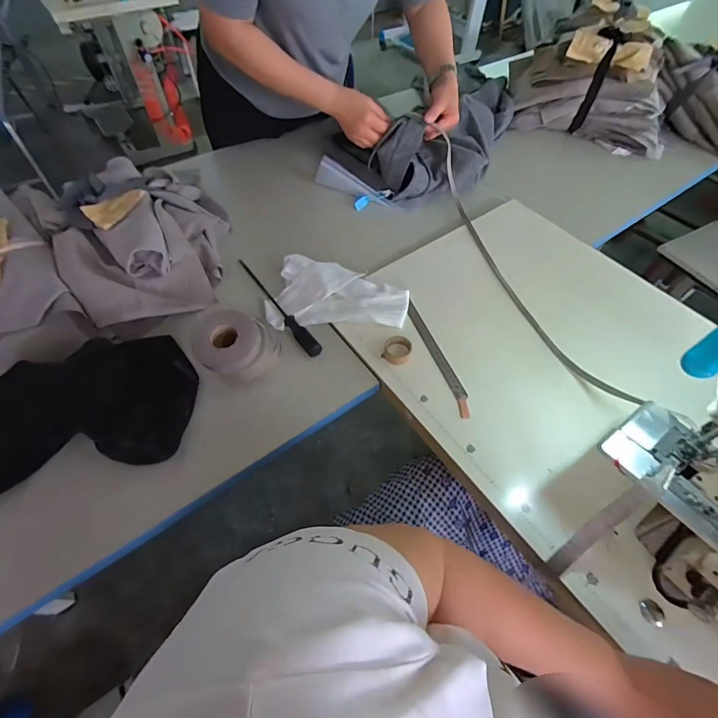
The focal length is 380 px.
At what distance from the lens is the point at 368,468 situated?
1269 mm

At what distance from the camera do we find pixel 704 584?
1.354 ft

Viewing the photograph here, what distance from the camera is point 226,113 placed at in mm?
945

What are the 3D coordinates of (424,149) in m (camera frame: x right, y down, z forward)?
(0.149, -0.478, 0.872)

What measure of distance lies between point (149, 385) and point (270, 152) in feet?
2.404

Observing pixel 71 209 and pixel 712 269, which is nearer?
pixel 71 209

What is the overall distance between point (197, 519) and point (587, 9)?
6.323 feet

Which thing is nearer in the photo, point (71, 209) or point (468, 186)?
point (71, 209)

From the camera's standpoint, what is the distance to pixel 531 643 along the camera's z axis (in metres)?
0.345

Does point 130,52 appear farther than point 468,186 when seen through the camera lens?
Yes

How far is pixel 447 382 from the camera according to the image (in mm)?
601

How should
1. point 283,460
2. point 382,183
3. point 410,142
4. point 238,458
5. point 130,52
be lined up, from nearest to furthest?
point 238,458, point 410,142, point 382,183, point 283,460, point 130,52

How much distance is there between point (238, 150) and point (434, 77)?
51.7 cm

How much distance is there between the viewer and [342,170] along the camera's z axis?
0.855m

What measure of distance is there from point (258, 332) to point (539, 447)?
43.9 centimetres

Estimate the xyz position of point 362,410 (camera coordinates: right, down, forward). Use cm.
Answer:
(1.1, 17.1, 127.5)

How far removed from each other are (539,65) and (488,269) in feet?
2.092

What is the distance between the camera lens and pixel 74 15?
1.639m

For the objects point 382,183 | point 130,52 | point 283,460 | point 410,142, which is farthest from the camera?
point 130,52

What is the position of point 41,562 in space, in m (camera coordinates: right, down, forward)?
(-0.466, 0.299, 0.561)

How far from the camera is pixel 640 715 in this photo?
12.36 inches

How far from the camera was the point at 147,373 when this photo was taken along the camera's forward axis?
55.1 cm

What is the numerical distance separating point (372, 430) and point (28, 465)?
912 mm
